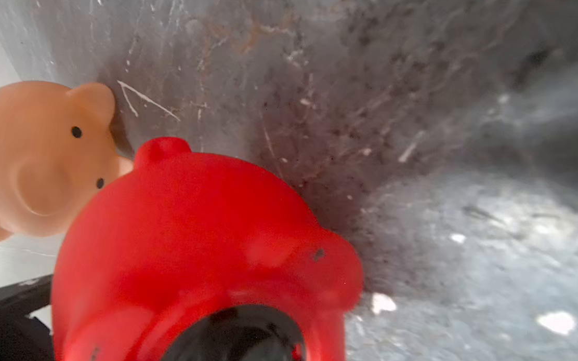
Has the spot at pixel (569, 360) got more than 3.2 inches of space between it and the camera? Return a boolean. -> true
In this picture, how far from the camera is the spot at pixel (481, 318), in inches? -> The camera is 4.5 inches from the spot at pixel (481, 318).
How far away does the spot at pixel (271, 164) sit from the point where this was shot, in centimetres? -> Roughly 14.9 centimetres from the viewpoint.
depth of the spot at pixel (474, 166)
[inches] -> It's about 3.8 inches away.
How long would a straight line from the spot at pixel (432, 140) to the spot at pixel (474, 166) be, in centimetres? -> roughly 1.1 centimetres
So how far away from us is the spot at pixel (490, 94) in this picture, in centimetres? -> About 8.7 centimetres from the camera.
